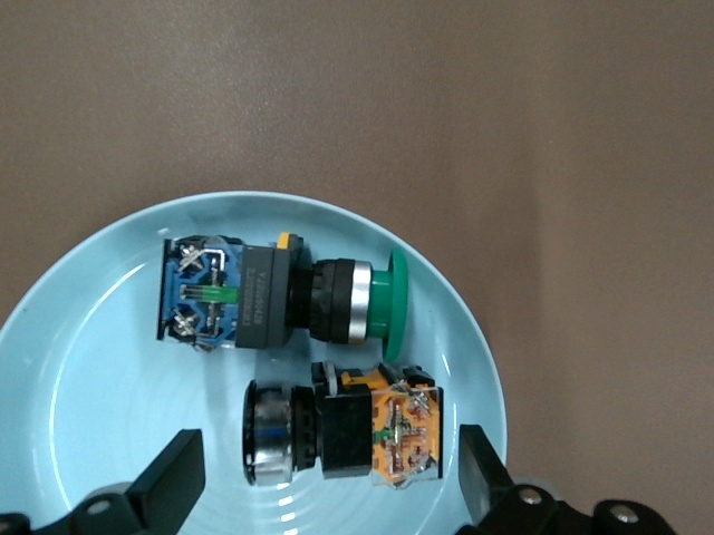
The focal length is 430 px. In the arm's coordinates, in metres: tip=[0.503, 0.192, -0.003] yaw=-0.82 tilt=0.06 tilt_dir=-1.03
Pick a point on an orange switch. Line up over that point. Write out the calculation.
Orange switch: at (351, 436)
Where the gripper would land: (333, 435)
Gap right in the picture: about 0.007 m
Gap up in the picture: about 0.010 m
Picture right, in the arm's axes = (cos(yaw), sin(yaw)) = (cos(-0.82), sin(-0.82)) = (0.682, -0.731)
Picture up, in the arm's axes = (-sin(yaw), cos(yaw)) = (0.731, 0.682)
Move = gap right * picture right + gap up * picture up = 0.007 * (0.682, -0.731) + 0.010 * (0.731, 0.682) = (0.012, 0.002) m
New position = tip + move = (0.503, 0.192) + (0.012, 0.002) = (0.515, 0.194) m
Length of the move = sqrt(0.012^2 + 0.002^2) = 0.012 m
Lined up already (within 0.02 m)? 0.012 < 0.02, so yes
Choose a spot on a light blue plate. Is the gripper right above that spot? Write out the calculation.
Light blue plate: at (67, 380)
Where the gripper would land: (333, 435)
Gap right in the picture: about -0.099 m
Gap up in the picture: about 0.025 m
Picture right, in the arm's axes = (cos(yaw), sin(yaw)) = (cos(-0.82), sin(-0.82)) = (0.682, -0.731)
Picture up, in the arm's axes = (-sin(yaw), cos(yaw)) = (0.731, 0.682)
Move = gap right * picture right + gap up * picture up = -0.099 * (0.682, -0.731) + 0.025 * (0.731, 0.682) = (-0.049, 0.089) m
New position = tip + move = (0.503, 0.192) + (-0.049, 0.089) = (0.454, 0.281) m
Length of the move = sqrt((-0.049)^2 + 0.089^2) = 0.102 m
Lined up (within 0.02 m)? 0.102 >= 0.02, so no
